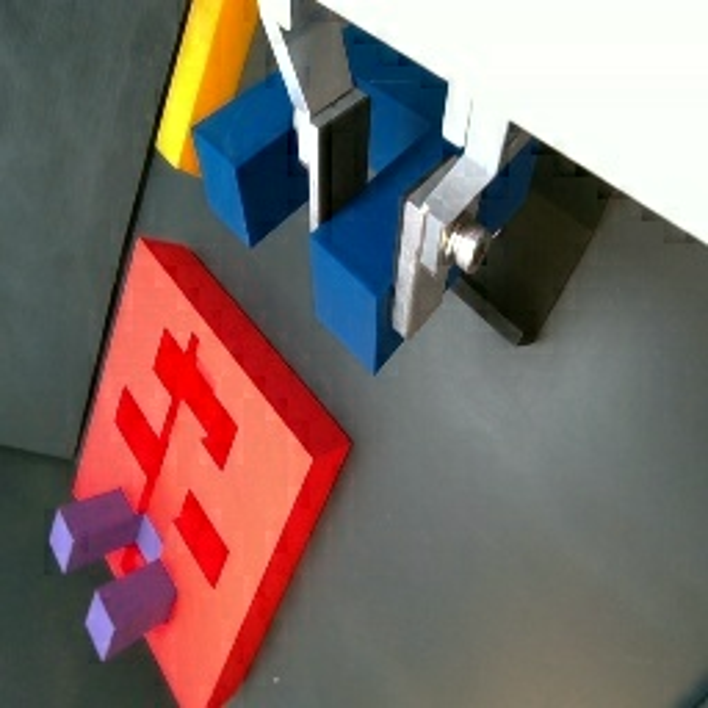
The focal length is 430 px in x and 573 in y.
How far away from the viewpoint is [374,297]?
0.137 metres

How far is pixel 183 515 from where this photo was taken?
38.0 centimetres

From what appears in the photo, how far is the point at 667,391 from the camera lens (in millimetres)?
227

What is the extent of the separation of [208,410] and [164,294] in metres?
0.083

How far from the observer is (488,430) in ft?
0.912

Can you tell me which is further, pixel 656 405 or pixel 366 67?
pixel 656 405

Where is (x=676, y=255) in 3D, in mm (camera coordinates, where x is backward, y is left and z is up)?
(-224, -172, 40)

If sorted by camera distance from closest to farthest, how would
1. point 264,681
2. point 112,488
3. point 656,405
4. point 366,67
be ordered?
point 366,67 → point 656,405 → point 264,681 → point 112,488

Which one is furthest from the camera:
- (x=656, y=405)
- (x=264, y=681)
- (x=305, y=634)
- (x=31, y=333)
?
(x=31, y=333)

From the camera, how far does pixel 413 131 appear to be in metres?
0.190

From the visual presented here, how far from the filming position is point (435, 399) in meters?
0.297

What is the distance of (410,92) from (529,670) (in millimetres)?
262

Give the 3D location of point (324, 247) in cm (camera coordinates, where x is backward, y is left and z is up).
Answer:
(-14.7, 0.7, 2.8)

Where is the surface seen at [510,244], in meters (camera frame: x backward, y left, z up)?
(-0.261, -0.099, 0.051)

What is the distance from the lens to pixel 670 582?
22.9 centimetres

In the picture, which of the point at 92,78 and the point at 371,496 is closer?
the point at 371,496

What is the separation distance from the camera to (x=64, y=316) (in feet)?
1.604

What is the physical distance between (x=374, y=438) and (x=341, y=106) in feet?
0.700

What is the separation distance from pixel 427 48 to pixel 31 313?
54.4cm

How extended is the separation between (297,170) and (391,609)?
0.245 m

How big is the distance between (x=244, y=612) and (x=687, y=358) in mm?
310

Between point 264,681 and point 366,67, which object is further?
point 264,681

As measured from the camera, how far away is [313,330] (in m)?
0.349
